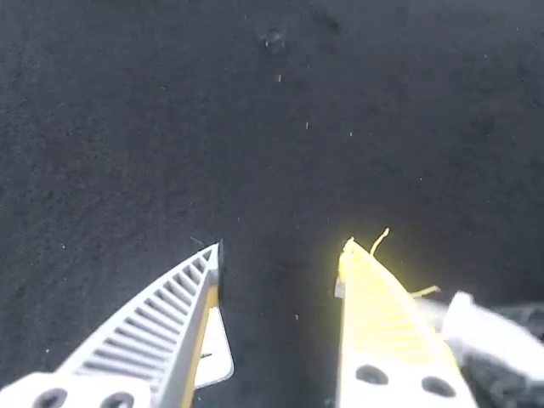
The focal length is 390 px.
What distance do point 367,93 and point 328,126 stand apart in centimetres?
4.2

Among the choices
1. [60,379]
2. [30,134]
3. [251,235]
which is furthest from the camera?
[30,134]

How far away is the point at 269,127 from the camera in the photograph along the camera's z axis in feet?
0.775

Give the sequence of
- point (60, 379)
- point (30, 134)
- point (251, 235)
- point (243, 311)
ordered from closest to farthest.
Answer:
point (60, 379) < point (243, 311) < point (251, 235) < point (30, 134)

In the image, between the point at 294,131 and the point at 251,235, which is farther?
the point at 294,131

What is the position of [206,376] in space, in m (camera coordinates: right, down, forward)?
(-0.023, 0.072, 0.158)

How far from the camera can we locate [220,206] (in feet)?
0.670

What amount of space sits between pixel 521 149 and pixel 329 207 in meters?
0.128

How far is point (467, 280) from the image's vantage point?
188 millimetres

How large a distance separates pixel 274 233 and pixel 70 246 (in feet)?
0.326

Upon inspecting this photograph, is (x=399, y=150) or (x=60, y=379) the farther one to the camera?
(x=399, y=150)

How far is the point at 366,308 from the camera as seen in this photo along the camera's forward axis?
9.3cm

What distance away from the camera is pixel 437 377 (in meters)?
0.077

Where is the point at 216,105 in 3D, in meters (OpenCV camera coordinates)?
(-0.029, -0.058, 0.244)

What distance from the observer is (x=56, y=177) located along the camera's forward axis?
208 millimetres

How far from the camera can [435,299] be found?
18.1 cm

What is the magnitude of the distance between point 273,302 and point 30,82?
0.206 metres

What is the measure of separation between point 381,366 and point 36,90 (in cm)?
25.4

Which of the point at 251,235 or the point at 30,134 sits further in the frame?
the point at 30,134

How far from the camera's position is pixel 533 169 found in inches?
8.89

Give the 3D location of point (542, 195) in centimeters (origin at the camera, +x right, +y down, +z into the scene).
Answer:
(15.6, -0.1, 21.6)

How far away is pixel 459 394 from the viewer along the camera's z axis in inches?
2.85

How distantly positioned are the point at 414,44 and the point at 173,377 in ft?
0.944
